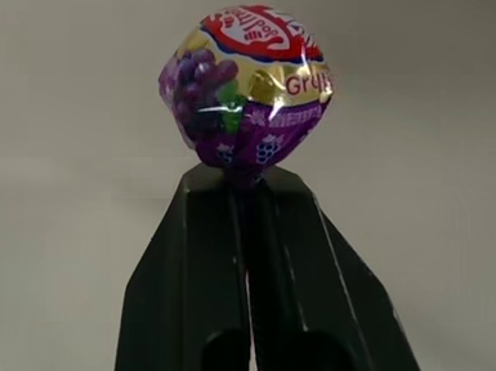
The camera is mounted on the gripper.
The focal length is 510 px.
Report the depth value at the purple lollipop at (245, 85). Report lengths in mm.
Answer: about 75 mm
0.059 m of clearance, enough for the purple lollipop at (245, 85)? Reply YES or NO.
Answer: YES
